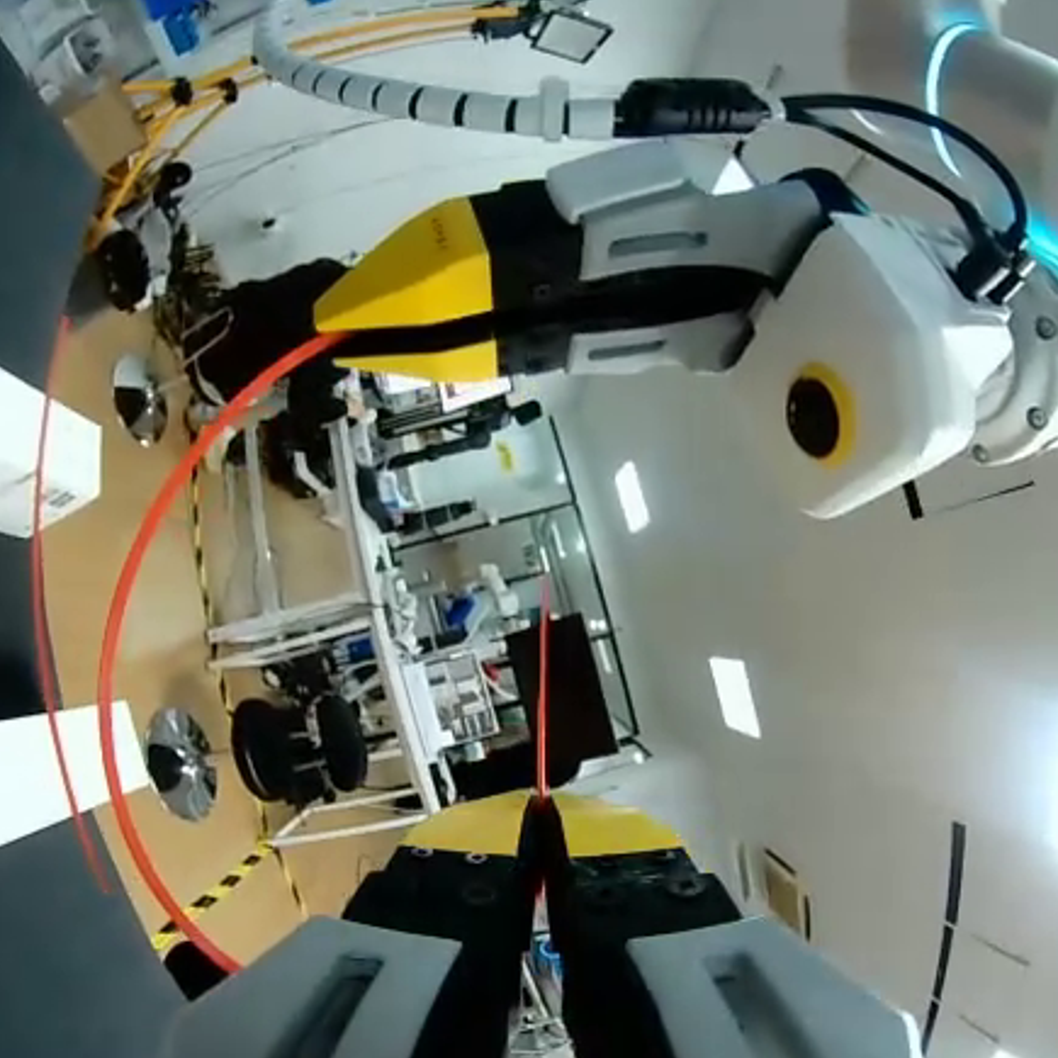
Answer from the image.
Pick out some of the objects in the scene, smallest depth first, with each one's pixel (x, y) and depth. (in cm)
- black office chair: [300, 757], 148.5 cm
- white metal workbench: [263, 638], 190.5 cm
- black monitor: [580, 726], 206.0 cm

